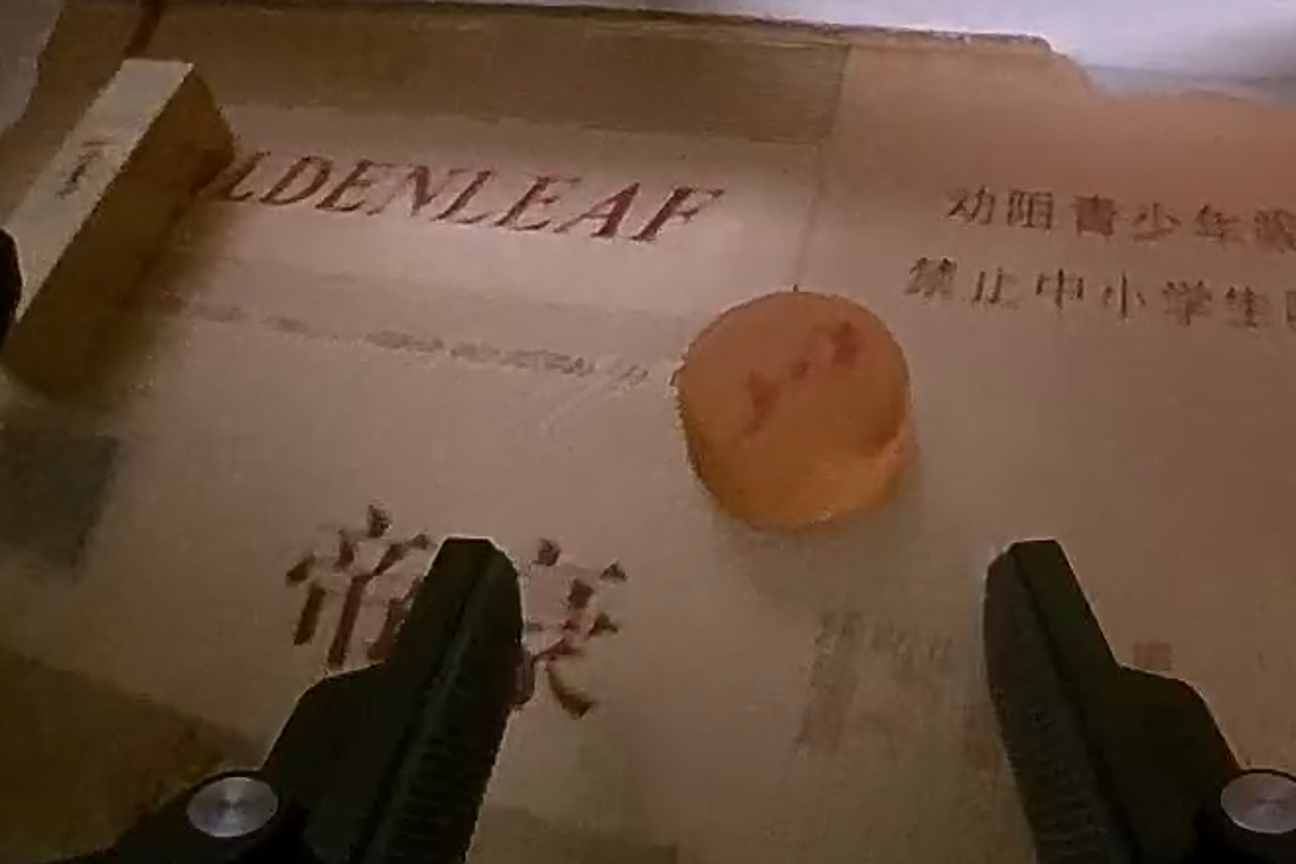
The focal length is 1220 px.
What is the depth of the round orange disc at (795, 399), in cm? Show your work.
True span ≈ 3.1 cm
Endpoints: (772, 295), (823, 524)
Span in pixels = √((823 − 772)² + (524 − 295)²) = 235 px
Depth = focal length × true span ÷ span in pixels = 1220 × 3.1 ÷ 235 = 16.1 cm
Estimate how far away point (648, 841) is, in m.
0.137
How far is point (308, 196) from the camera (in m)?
0.201
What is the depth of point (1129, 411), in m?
0.161
